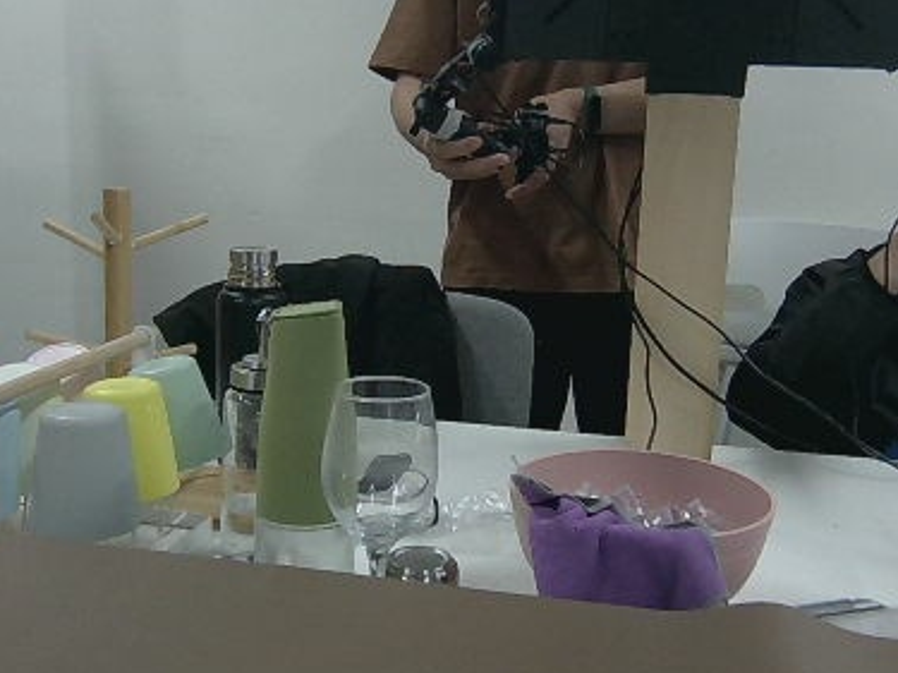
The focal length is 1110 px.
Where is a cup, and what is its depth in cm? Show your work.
Location: (135, 393)
Endpoints: (114, 379), (177, 489)
Apparent span = sqrt((177 - 114)^2 + (489 - 379)^2) = 127 px
Actual span ≈ 9.6 cm
Distance from the camera = focal length * actual span / apparent span = 1110 * 9.6 / 127 = 83.9 cm
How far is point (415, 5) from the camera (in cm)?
161.7
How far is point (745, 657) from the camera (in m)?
0.556
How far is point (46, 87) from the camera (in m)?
2.645
